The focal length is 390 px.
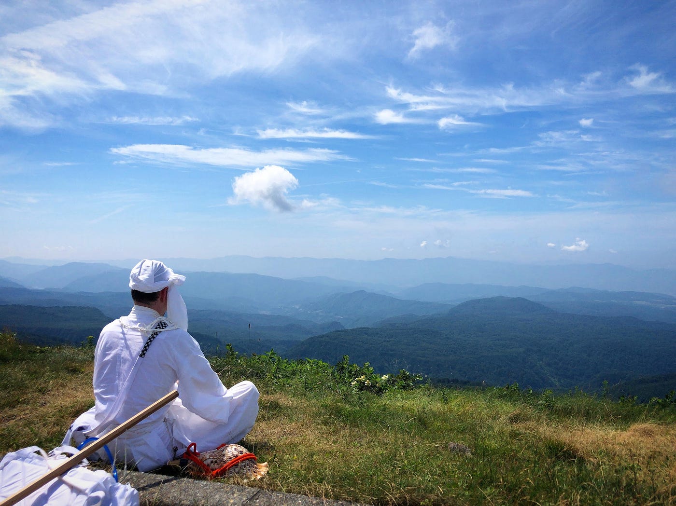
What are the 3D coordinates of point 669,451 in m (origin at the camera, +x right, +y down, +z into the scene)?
(3.05, 1.83, 3.55)

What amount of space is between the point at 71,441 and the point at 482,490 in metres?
3.31

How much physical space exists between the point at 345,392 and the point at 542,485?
4.01 m

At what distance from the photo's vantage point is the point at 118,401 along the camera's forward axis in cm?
305

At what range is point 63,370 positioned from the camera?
6.45 m

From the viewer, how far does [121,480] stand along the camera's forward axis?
2.74m

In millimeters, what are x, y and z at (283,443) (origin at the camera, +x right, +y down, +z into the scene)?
(-561, 1949, 3951)

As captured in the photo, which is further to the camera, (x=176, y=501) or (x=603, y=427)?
(x=603, y=427)

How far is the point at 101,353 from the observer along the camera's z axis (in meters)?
3.17

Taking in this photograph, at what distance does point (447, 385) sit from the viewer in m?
9.12

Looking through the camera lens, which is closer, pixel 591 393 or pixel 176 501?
pixel 176 501

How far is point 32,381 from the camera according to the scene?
554cm

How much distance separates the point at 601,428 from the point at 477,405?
165 centimetres

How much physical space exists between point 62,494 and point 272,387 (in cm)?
430

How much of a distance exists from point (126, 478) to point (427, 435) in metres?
3.00

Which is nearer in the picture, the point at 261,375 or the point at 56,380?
the point at 56,380

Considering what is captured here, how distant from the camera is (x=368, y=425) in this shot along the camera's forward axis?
4695mm

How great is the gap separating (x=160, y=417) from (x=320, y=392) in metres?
3.52

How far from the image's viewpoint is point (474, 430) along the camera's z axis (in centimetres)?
471

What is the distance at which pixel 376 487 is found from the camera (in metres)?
2.64

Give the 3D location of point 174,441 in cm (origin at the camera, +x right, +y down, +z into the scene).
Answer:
(-143, 165, 337)

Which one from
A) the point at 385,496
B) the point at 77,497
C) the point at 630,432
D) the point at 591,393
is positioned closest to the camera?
the point at 77,497

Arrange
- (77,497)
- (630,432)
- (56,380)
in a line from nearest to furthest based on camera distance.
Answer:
(77,497) → (630,432) → (56,380)
